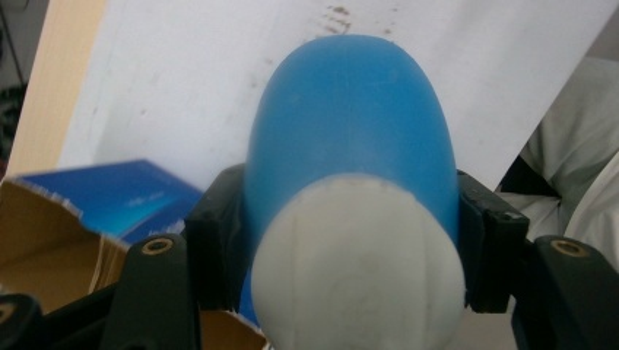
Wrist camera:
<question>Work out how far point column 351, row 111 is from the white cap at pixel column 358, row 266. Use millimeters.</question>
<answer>Around 39 mm.</answer>
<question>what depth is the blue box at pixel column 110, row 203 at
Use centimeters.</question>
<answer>28.1 cm from the camera.</answer>
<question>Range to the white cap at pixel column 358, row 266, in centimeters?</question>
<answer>5.8 cm, roughly.</answer>
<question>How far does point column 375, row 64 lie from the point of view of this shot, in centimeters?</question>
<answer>That's 8.9 cm.</answer>
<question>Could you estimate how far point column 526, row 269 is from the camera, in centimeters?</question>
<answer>About 7.1 cm.</answer>
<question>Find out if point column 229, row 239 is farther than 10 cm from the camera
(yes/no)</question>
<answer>No.</answer>
